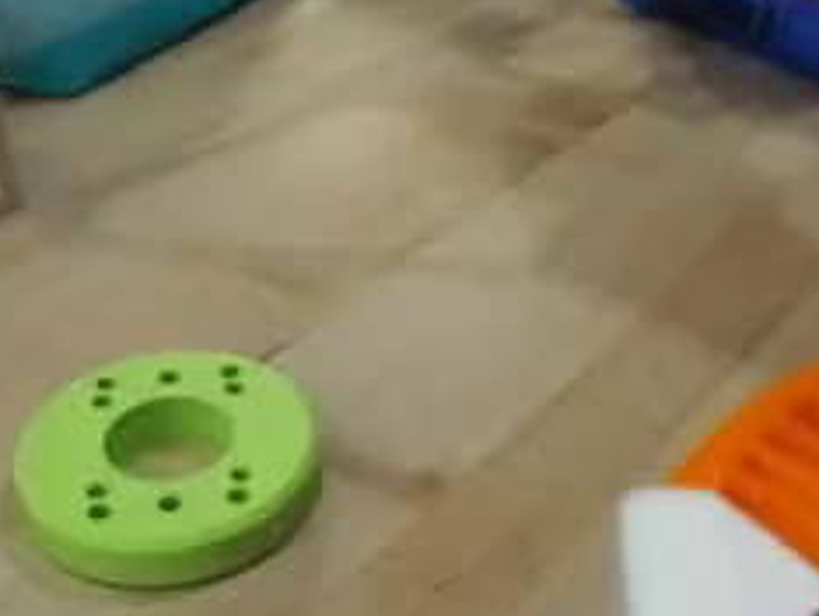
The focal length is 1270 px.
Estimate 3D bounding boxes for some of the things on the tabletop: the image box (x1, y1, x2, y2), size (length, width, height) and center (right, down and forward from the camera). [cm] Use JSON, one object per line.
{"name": "green plastic ring", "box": [14, 354, 322, 588], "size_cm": [8.3, 8.3, 2.0], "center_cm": [-7.1, 5.1, 39.5]}

